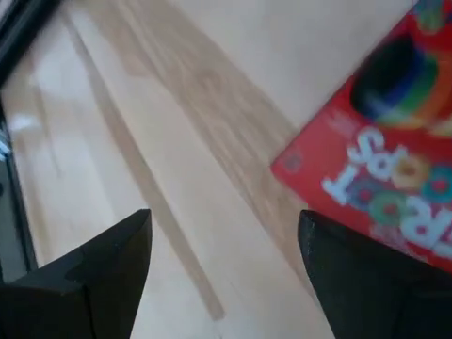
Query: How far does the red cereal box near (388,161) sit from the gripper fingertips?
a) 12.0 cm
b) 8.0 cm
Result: b) 8.0 cm
